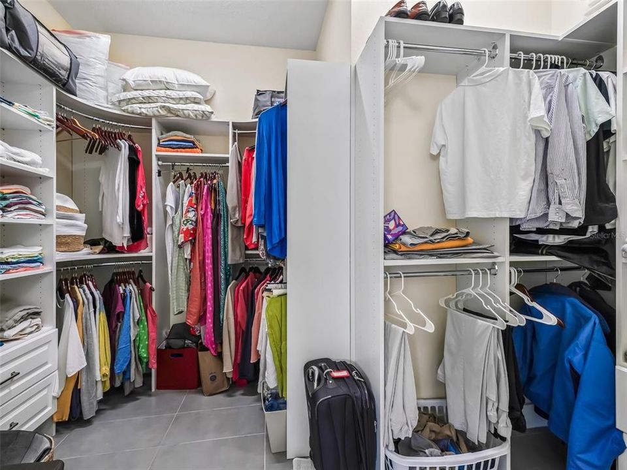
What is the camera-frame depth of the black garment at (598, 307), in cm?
156.9
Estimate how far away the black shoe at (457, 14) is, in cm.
136.3
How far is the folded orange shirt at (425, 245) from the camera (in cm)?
136.3
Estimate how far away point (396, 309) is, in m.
1.244
